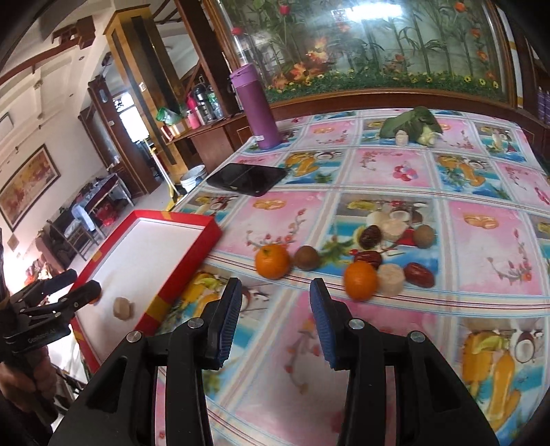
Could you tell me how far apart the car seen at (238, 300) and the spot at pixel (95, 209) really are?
This photo doesn't show any car.
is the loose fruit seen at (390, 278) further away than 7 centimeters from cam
yes
